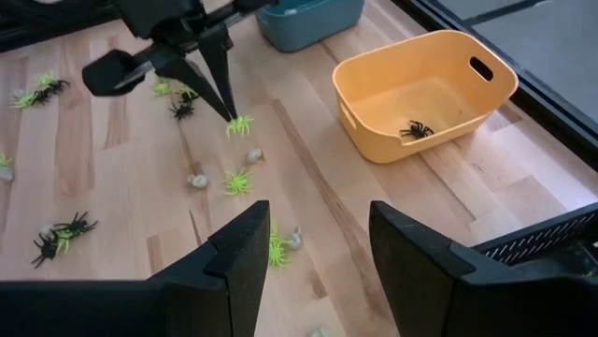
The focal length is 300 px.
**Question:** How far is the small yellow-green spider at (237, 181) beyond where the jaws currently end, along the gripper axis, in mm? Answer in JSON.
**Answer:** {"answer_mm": 181}

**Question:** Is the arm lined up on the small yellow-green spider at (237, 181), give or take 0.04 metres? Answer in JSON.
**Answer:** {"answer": false}

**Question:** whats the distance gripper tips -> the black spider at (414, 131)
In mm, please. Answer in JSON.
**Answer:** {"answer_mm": 236}

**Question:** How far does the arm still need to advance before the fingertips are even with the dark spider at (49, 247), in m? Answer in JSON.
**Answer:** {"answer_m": 0.136}

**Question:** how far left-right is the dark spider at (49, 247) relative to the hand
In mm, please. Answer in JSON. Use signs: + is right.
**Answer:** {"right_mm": -239}

